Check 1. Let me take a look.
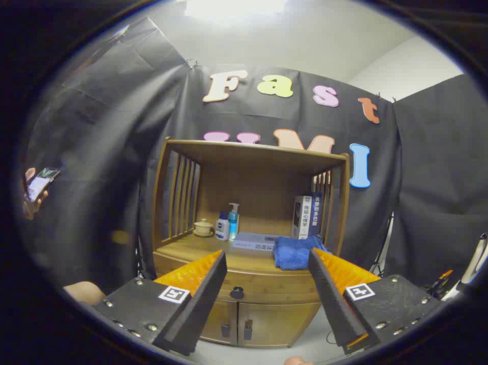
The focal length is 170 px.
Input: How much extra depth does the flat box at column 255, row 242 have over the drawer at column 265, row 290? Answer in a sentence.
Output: It's 8.5 in farther away.
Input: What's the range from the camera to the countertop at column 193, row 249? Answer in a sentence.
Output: The countertop at column 193, row 249 sits about 19.8 in away.
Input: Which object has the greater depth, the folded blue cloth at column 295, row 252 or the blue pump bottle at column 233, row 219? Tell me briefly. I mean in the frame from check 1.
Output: Probably the blue pump bottle.
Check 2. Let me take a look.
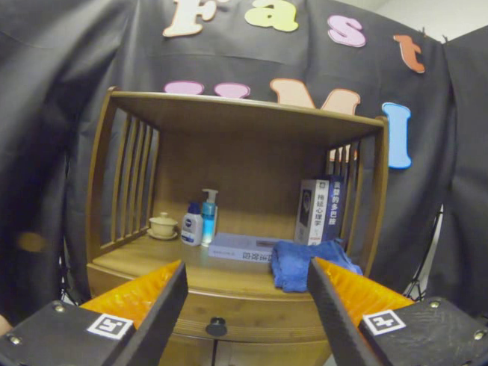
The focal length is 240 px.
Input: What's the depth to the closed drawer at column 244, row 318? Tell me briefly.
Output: About 14.9 in.
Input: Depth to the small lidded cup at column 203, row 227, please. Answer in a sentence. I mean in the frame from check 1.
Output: It's roughly 26.2 in from the lens.
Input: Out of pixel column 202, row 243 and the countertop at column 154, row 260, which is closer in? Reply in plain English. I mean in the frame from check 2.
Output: The countertop at column 154, row 260, by the look of it.
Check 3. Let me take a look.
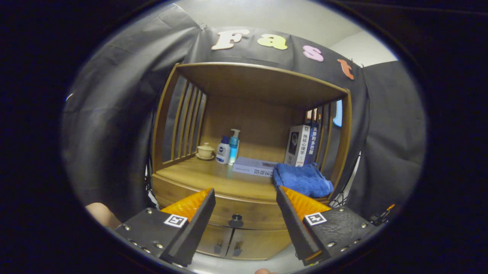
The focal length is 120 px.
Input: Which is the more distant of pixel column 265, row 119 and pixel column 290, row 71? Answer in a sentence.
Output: Pixel column 265, row 119 is further.
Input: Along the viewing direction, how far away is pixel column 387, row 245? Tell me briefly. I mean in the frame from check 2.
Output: Roughly 33.8 in from the viewpoint.
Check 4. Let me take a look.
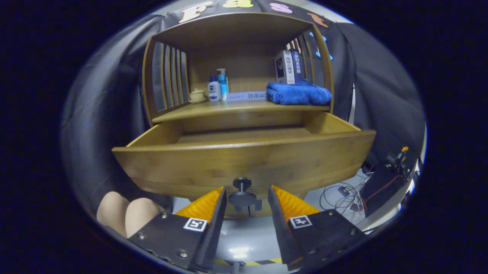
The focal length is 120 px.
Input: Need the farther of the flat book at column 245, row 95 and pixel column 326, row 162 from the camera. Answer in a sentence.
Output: I'd go with the flat book at column 245, row 95.
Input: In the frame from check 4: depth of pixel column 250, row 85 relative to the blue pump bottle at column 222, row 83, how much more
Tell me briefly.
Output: Something like 2.9 in.
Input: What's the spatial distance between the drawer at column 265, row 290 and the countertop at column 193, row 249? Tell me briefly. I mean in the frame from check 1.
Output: Roughly 10.8 in.
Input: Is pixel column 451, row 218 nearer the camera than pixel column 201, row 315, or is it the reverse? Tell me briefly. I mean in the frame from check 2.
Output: Pixel column 201, row 315.
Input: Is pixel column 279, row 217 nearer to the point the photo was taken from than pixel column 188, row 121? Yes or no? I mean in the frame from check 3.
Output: Yes.
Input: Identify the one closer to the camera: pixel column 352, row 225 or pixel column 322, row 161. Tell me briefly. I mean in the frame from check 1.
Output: Pixel column 322, row 161, I think.
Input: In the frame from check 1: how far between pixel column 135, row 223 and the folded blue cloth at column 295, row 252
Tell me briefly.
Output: Best guess: 31.9 in.
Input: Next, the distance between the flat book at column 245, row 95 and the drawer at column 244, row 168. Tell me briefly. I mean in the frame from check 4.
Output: Just about 14.5 in.
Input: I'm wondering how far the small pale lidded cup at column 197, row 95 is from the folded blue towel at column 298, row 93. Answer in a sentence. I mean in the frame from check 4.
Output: It comes to 17.0 in.
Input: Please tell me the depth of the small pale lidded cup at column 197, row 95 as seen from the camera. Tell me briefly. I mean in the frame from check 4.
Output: About 19.5 in.
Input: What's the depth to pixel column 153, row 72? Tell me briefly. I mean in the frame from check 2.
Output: Close to 33.5 in.
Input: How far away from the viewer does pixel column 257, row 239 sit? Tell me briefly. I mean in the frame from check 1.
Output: Looks like 24.1 in.
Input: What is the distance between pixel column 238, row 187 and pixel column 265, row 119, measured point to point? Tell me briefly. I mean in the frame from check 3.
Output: roughly 16.5 in
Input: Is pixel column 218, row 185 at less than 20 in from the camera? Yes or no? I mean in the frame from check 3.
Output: Yes.
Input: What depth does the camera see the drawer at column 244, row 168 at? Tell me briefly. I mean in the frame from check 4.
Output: About 6.3 in from the camera.
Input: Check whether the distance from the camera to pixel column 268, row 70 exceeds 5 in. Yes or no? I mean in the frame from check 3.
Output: Yes.
